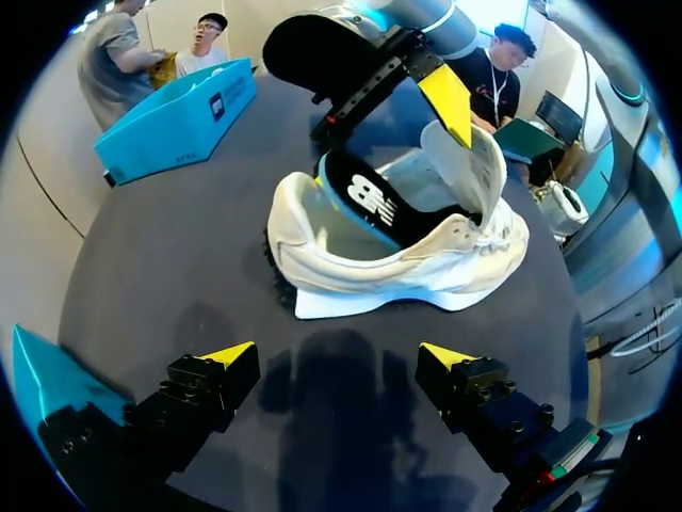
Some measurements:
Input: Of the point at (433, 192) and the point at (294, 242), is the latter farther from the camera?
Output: no
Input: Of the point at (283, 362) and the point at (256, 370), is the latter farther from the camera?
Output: no
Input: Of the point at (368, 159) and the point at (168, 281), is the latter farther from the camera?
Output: no
